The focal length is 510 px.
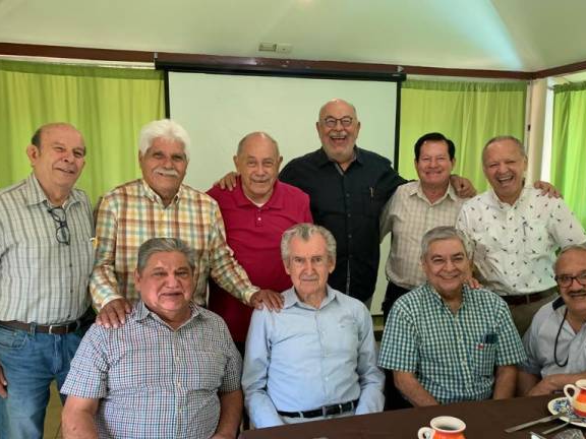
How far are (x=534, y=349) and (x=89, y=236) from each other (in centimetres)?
194

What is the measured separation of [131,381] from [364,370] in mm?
910

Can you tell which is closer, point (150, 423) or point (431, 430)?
point (431, 430)

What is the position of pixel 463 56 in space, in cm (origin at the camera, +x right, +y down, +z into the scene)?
(161, -155, 474)

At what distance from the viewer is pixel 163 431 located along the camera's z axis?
5.98 ft

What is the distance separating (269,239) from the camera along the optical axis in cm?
245

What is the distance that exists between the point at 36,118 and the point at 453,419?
403cm

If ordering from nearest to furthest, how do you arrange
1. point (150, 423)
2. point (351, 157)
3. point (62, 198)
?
point (150, 423) → point (62, 198) → point (351, 157)

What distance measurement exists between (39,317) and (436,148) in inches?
78.1

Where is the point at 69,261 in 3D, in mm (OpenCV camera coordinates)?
(-909, 172, 2131)

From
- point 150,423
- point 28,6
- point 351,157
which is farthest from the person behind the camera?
point 28,6

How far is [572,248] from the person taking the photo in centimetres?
194

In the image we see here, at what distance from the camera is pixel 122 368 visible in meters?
1.82

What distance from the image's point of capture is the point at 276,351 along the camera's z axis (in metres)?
2.01

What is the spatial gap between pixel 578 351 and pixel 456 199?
1058 millimetres

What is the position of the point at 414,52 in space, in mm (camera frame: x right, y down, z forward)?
(1127, -1549, 4656)

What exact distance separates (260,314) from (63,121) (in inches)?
119

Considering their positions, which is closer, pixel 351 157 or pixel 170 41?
pixel 351 157

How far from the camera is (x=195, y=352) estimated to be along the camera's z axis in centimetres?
191

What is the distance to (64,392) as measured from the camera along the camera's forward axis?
179 centimetres

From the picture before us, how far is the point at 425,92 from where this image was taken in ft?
15.7

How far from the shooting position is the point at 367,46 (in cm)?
456

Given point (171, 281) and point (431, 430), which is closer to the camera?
point (431, 430)
